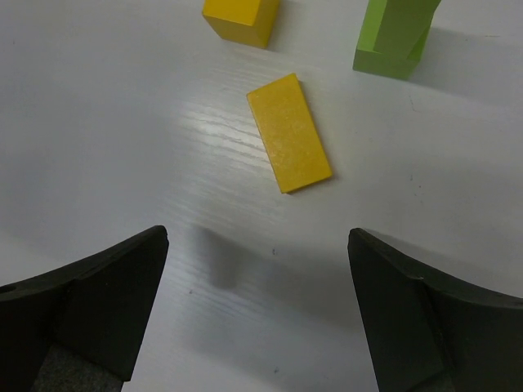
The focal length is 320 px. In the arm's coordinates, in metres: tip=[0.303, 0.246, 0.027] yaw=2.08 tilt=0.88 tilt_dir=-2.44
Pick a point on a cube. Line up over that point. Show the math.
Cube: at (241, 18)
Spot straight below the gripper: (262, 231)
Error right in the image ≈ -0.002 m
Error up in the image ≈ 0.093 m
Image right, in the arm's axes = (cos(yaw), sin(yaw)) = (cos(2.08), sin(2.08)) = (-0.487, 0.873)
Image up, in the arm's axes = (-sin(yaw), cos(yaw)) = (-0.873, -0.487)
Move = error right · image right + error up · image up = -0.002 · (-0.487, 0.873) + 0.093 · (-0.873, -0.487) = (-0.080, -0.047) m
Target = tip + move = (0.303, 0.246) + (-0.080, -0.047) = (0.223, 0.199) m
Distance to move = √((-0.080)² + (-0.047)²) = 0.093 m
Lined up to begin with (within 0.02 m)? 0.093 ≥ 0.02, so no
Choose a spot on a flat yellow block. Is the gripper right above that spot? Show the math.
Flat yellow block: at (289, 132)
Spot straight below the gripper: (262, 231)
Error right in the image ≈ 0.015 m
Error up in the image ≈ 0.047 m
Image right, in the arm's axes = (cos(yaw), sin(yaw)) = (cos(2.08), sin(2.08)) = (-0.487, 0.873)
Image up, in the arm's axes = (-sin(yaw), cos(yaw)) = (-0.873, -0.487)
Move = error right · image right + error up · image up = 0.015 · (-0.487, 0.873) + 0.047 · (-0.873, -0.487) = (-0.048, -0.010) m
Target = tip + move = (0.303, 0.246) + (-0.048, -0.010) = (0.255, 0.236) m
Distance to move = √((-0.048)² + (-0.010)²) = 0.049 m
Lined up (within 0.02 m)? 0.049 ≥ 0.02, so no
